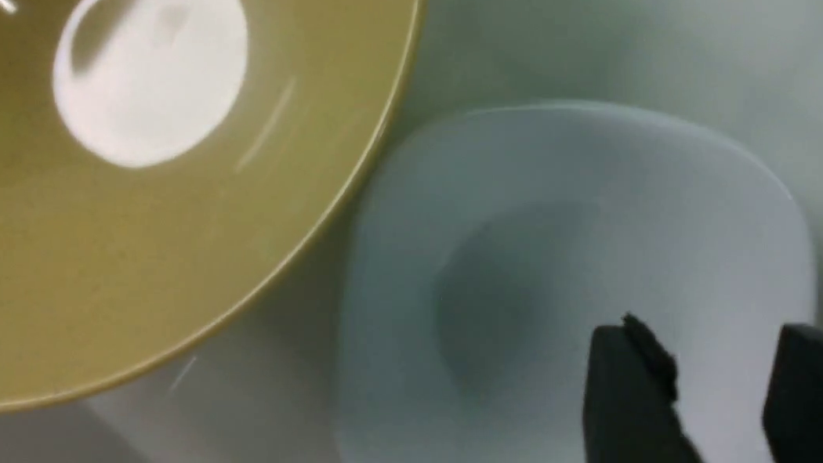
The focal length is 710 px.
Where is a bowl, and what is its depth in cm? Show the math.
Location: (560, 215)
Edges: (346, 282), (815, 282)
Span in the image = 815 - 346 = 469 px
True span ≈ 14.1 cm
Depth = focal length · true span / span in the image = 710 · 14.1 / 469 = 21.3 cm
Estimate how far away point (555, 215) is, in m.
0.22
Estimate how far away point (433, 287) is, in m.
0.22
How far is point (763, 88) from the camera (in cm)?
22.7
